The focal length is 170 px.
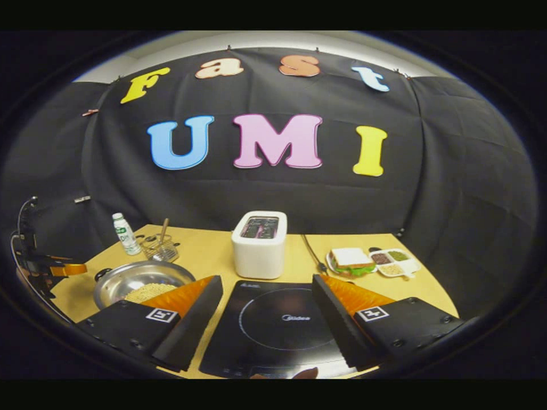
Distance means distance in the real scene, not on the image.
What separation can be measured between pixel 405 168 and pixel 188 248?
1073mm

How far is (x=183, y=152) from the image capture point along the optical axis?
2.211ft

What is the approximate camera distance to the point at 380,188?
2.286 ft

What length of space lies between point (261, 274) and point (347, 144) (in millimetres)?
647

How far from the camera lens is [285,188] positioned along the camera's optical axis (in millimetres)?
721

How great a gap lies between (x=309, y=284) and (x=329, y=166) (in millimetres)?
530

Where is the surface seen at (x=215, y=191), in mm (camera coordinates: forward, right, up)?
(741, -256, 71)

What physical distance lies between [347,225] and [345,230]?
0.120 feet

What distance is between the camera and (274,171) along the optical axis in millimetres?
698

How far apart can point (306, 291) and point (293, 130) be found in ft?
2.081

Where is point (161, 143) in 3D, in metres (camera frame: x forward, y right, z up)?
(0.630, -0.522, 0.347)

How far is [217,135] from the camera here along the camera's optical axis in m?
0.648

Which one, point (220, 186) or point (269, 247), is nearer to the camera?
point (269, 247)

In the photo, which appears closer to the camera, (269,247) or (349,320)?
(349,320)

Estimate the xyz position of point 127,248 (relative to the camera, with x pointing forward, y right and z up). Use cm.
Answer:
(40.4, -50.2, -15.6)

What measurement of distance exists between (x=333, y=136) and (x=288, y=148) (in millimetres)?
204

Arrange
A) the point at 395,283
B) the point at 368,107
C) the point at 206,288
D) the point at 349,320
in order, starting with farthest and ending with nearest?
the point at 368,107 > the point at 395,283 > the point at 206,288 > the point at 349,320

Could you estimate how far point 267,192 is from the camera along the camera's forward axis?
73.2 centimetres

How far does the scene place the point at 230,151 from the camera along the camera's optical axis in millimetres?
674

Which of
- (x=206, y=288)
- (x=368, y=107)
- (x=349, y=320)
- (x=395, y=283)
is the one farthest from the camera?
(x=368, y=107)

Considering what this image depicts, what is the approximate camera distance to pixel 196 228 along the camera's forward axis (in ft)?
2.668

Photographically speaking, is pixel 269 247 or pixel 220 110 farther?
pixel 220 110

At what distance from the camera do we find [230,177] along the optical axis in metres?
0.716
